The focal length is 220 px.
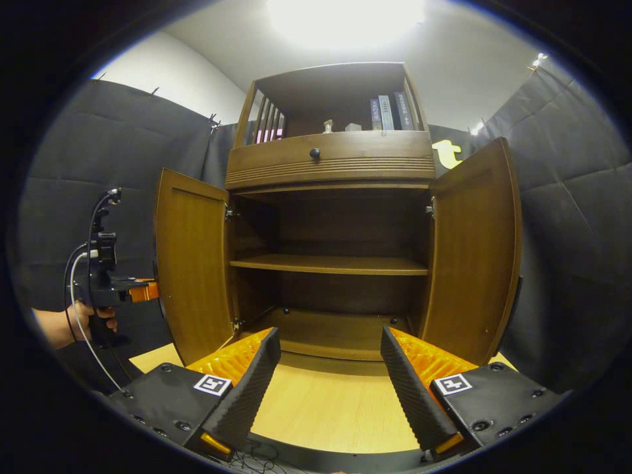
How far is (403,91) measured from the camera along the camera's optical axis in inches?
21.67

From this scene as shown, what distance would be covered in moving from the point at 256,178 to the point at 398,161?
358 millimetres

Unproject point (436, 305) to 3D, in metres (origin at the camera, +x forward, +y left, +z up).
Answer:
(0.364, -0.247, -0.159)

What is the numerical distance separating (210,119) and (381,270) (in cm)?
158.1

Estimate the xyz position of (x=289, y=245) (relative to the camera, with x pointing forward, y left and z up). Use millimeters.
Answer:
(880, 109, -42)

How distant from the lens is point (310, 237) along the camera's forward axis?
2.819 feet

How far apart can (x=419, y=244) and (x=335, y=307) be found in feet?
1.597

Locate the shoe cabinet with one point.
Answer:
[330,197]

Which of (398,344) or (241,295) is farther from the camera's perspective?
(241,295)

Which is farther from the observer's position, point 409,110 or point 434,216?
point 409,110

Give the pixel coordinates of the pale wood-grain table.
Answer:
[330,407]

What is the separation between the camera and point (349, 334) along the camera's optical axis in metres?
0.629

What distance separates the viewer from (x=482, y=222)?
212 mm

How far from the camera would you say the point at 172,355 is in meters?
0.480

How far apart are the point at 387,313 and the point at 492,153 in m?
0.800

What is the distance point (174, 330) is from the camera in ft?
1.088

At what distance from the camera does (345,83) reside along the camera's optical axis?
61.2 cm

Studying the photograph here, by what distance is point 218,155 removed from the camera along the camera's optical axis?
1174 mm

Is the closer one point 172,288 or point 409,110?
point 172,288
